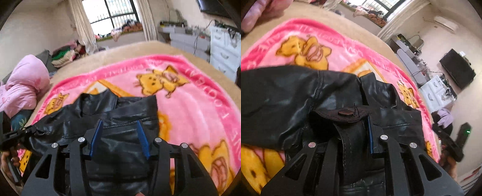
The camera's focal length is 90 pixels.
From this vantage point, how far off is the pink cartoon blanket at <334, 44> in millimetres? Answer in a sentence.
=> Measured from the camera, the pink cartoon blanket at <334, 44> is 359 mm away.
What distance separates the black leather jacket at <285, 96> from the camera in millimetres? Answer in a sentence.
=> Relative to the camera, the black leather jacket at <285, 96> sits at a depth of 124 mm.
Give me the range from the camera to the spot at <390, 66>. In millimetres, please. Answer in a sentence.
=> The spot at <390, 66> lies at roughly 619 mm from the camera.
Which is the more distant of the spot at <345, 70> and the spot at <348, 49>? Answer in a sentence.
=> Between the spot at <345, 70> and the spot at <348, 49>, the more distant from the lens is the spot at <348, 49>.
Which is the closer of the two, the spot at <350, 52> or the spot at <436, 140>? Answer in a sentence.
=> Comparing the spot at <350, 52> and the spot at <436, 140>, the smaller distance from the camera belongs to the spot at <350, 52>.
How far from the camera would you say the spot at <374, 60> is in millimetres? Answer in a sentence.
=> The scene depth at the spot at <374, 60> is 500 mm.
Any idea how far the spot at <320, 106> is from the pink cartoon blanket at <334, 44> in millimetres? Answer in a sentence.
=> The estimated distance from the pink cartoon blanket at <334, 44> to the spot at <320, 106> is 322 mm.
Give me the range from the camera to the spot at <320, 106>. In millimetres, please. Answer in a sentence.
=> The spot at <320, 106> sits 163 mm from the camera.
